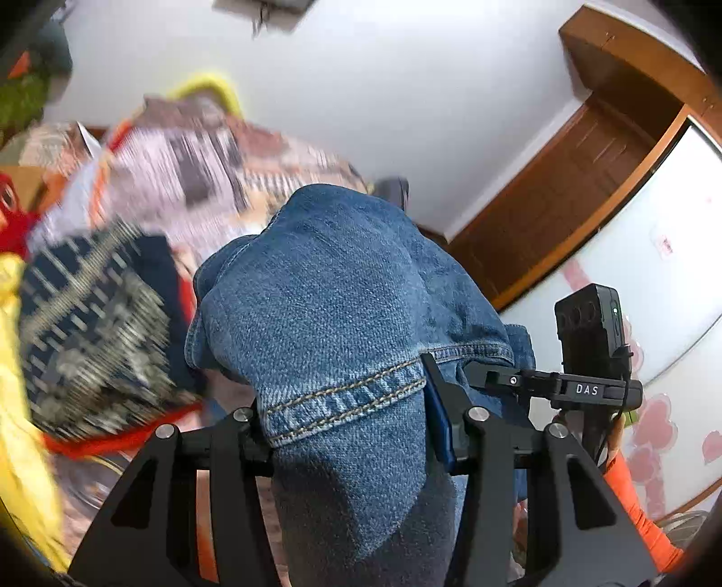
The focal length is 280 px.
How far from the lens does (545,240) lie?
64.58 inches

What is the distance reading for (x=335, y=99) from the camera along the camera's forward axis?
1163 millimetres

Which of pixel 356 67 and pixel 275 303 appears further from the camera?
pixel 356 67

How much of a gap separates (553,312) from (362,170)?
1345mm

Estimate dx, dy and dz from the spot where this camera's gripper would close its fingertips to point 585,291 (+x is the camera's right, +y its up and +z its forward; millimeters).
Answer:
(189, 34, 46)

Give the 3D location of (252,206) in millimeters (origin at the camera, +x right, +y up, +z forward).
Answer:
(-228, 176, 525)

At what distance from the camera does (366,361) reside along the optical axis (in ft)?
0.293

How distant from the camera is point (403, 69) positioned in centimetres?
108.3

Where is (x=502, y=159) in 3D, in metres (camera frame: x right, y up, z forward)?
(1.102, 1.040, 1.797)

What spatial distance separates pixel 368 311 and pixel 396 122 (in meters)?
1.611

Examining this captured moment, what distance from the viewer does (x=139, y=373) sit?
18.3 centimetres

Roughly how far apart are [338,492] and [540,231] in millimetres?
2129

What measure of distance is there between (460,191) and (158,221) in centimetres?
209.4

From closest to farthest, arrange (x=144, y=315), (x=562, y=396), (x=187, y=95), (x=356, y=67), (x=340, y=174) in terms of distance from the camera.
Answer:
1. (x=562, y=396)
2. (x=144, y=315)
3. (x=340, y=174)
4. (x=187, y=95)
5. (x=356, y=67)

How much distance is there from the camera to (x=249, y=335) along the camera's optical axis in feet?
0.298

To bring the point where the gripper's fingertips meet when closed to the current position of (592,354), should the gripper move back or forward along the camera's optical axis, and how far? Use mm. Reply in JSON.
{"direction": "forward", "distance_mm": 33}

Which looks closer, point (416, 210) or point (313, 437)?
point (313, 437)

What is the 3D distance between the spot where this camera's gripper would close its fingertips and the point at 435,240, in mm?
2380

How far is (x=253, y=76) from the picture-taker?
0.919 metres

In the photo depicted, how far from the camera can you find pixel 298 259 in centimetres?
11.0

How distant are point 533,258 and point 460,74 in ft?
4.383

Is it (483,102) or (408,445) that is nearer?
(408,445)

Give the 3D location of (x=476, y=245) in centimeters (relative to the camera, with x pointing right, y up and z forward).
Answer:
(94.5, 38.1, 213.0)

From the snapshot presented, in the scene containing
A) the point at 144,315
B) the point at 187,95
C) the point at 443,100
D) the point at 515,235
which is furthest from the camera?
the point at 515,235

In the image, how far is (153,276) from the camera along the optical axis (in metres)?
0.225

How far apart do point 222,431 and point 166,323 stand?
0.204 metres

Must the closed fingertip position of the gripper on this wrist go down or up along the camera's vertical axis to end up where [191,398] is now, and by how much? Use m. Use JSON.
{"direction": "down", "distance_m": 0.079}
